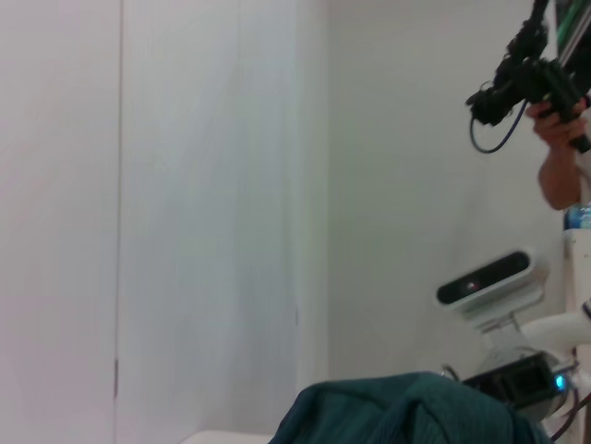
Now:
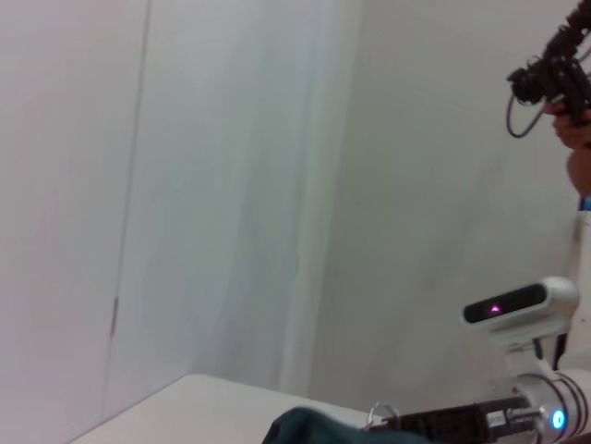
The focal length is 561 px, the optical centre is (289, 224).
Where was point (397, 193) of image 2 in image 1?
[387, 237]
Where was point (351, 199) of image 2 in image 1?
[344, 248]
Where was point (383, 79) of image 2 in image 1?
[357, 132]
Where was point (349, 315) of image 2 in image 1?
[359, 364]
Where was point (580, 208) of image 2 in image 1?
[565, 228]
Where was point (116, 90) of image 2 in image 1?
[96, 167]
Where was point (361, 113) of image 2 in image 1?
[341, 166]
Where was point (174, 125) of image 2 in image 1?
[155, 193]
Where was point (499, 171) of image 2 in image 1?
[480, 202]
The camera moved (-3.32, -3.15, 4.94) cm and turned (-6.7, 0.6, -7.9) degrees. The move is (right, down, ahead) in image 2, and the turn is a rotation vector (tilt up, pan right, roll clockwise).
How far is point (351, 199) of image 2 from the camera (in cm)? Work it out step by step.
In image 1: (344, 248)
Lens distortion: small
Without the rotation = (344, 248) rotated by (6.7, -0.6, 7.9) degrees = (339, 189)
Disparity in x = 339 - 351 = -12 px
Pixels from centre = 339 - 289 = 50 px
Depth = (focal length * move right - pixels from centre * move ahead) / disparity = (561 * (-3.32) - 50 * 4.94) / (-12) = (-1862.52 - 247) / (-12) = -2109.52 / (-12) = 175.8 cm
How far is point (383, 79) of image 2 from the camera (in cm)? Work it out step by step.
In image 1: (357, 132)
Lens distortion: small
Without the rotation = (357, 132) rotated by (6.7, -0.6, 7.9) degrees = (370, 74)
Disparity in x = 370 - 383 = -13 px
Pixels from centre = 370 - 289 = 81 px
Depth = (focal length * move right - pixels from centre * move ahead) / disparity = (561 * (-3.32) - 81 * 4.94) / (-13) = (-1862.52 - 400.14) / (-13) = -2262.66 / (-13) = 174.1 cm
